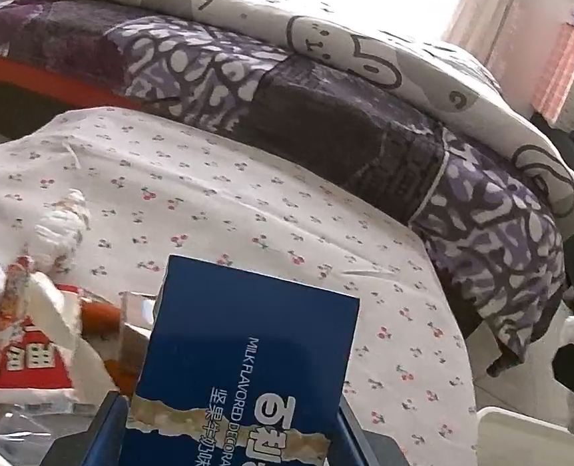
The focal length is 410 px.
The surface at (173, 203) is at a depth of 15.1 inches.
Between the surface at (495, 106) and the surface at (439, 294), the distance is 14.8 inches.
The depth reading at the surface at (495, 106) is 23.5 inches.
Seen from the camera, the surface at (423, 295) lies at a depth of 16.0 inches.
